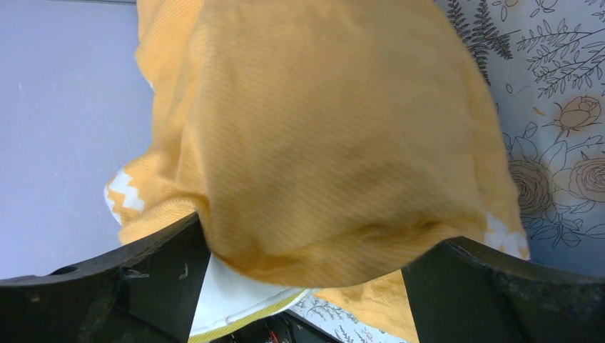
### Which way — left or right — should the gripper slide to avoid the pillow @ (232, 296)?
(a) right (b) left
(a)

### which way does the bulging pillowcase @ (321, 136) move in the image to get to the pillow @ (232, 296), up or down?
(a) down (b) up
(a)

